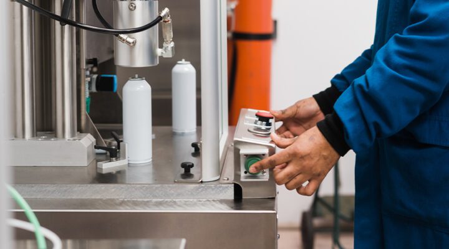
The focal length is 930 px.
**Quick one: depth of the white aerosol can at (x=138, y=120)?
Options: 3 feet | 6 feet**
6 feet

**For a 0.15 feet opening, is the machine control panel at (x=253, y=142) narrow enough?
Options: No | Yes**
No

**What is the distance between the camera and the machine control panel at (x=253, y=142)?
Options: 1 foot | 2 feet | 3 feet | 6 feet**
6 feet

